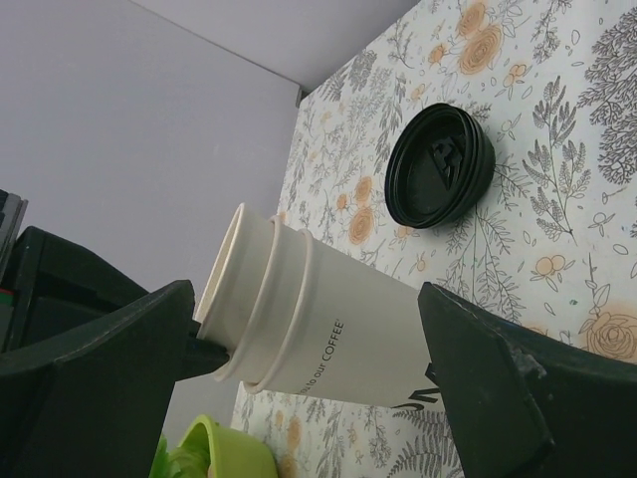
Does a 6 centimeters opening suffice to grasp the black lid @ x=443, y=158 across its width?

No

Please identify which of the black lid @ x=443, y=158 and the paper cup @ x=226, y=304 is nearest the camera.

The paper cup, I think.

